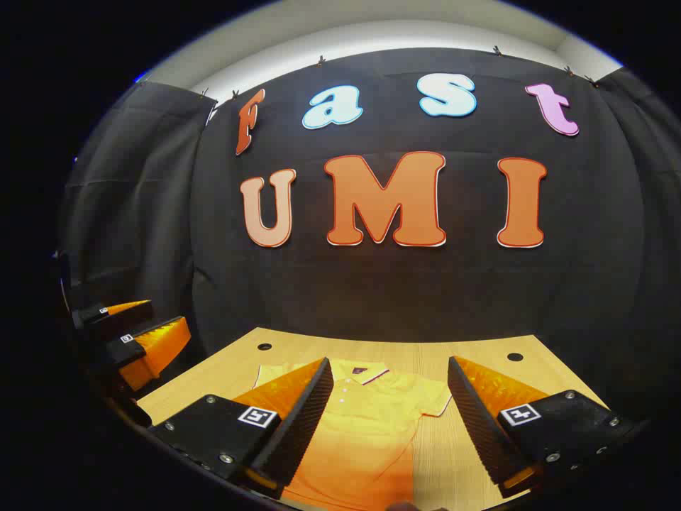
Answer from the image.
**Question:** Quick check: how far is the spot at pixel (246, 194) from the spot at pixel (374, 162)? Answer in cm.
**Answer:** Around 50.7 centimetres, point to point.

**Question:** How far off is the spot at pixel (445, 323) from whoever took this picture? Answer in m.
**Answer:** Approximately 0.658 metres.

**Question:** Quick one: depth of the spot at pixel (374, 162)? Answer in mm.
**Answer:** That's 630 millimetres.

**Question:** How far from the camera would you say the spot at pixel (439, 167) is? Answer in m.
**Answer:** Looks like 0.567 metres.

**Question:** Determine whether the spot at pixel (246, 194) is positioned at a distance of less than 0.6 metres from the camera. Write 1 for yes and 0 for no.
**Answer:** 0

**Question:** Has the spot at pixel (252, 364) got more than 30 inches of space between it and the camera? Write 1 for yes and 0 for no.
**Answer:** 0

